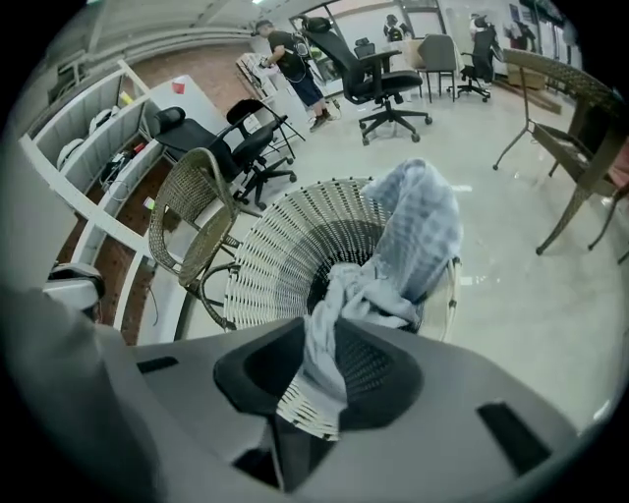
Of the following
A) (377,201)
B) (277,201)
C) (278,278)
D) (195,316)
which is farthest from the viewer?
(195,316)

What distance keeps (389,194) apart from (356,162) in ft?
3.037

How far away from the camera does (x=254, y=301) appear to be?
11.94 inches

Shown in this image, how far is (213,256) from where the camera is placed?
0.415m

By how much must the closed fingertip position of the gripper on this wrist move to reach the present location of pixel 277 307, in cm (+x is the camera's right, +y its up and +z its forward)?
(-10.4, -10.1, 25.8)

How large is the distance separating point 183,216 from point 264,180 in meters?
0.832

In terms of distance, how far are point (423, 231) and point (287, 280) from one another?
366 millimetres

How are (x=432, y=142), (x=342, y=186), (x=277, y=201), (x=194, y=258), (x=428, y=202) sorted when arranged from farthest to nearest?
(x=432, y=142)
(x=194, y=258)
(x=277, y=201)
(x=342, y=186)
(x=428, y=202)

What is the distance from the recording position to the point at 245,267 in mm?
311

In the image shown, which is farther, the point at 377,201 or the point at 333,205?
the point at 333,205

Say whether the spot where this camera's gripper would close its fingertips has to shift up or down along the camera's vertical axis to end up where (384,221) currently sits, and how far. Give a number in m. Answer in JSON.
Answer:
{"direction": "up", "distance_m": 0.115}

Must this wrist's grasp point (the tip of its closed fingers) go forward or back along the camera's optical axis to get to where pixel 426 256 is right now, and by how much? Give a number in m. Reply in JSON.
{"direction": "forward", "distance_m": 0.068}

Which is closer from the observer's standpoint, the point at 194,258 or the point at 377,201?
the point at 377,201

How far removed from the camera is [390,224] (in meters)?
0.238

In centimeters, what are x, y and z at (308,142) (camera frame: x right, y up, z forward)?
(-14.1, 126.2, 155.3)

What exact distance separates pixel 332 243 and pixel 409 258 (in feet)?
0.959

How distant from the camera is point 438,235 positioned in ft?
0.475

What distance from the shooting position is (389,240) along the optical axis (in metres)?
0.274

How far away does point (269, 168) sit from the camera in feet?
4.162

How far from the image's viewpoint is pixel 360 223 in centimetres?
39.0

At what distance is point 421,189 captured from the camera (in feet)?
0.461

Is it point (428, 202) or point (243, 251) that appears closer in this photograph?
point (428, 202)

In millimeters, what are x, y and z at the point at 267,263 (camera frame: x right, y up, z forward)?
(-136, -41, 373)

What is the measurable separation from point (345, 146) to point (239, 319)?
4.677 ft

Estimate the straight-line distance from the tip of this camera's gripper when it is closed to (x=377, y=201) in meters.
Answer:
0.244

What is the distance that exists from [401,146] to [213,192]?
3.988 ft

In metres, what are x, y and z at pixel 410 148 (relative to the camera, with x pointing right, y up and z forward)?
(0.627, 0.690, 0.819)
